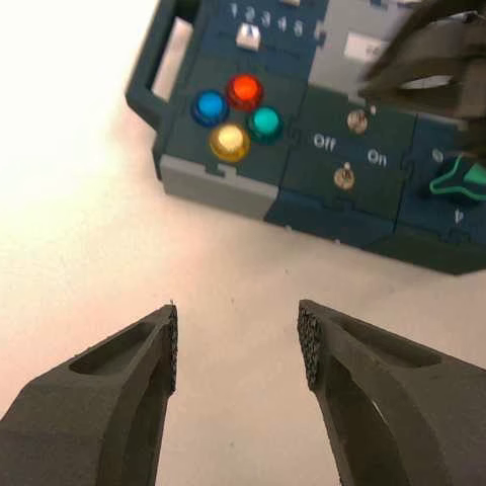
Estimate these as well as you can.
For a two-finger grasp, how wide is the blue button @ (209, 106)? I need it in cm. My estimate is 2.8 cm.
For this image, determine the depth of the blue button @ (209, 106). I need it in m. 0.362 m.
